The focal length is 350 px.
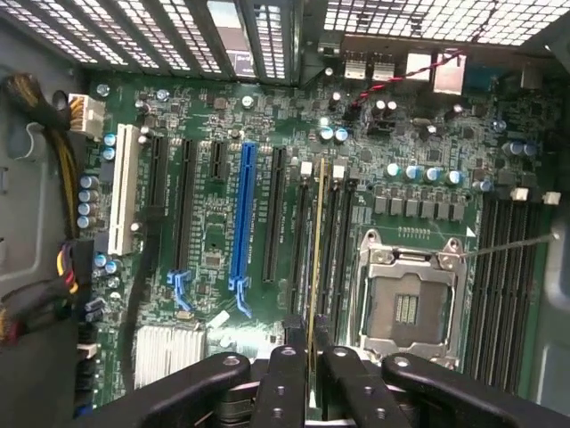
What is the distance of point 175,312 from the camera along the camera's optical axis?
9.68 inches

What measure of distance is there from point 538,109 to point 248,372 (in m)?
0.26

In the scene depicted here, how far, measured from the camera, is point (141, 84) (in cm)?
24.1

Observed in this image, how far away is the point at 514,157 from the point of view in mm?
237

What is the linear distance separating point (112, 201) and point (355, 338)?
187 millimetres

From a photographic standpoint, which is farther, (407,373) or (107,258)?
(107,258)

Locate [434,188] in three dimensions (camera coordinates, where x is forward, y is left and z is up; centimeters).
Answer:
(23.8, -10.2, 2.0)

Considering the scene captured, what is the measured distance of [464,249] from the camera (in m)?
0.24

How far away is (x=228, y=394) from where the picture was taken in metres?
0.09

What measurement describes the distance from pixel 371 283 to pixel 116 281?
17.8 centimetres

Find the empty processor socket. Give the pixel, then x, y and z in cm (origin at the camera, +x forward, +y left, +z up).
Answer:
(406, 307), at (23.9, -8.4, -6.1)

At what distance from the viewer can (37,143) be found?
20.0 centimetres

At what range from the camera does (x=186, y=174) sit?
23.4 centimetres

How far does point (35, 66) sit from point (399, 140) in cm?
22.9

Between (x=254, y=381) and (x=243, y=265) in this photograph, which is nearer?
(x=254, y=381)

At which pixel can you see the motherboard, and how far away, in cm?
(214, 258), 24.3 cm

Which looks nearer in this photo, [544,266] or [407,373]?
[407,373]

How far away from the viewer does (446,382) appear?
0.295 feet

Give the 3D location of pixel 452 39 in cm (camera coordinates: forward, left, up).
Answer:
(19.7, -9.6, 10.1)

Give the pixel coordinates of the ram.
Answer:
(315, 258)
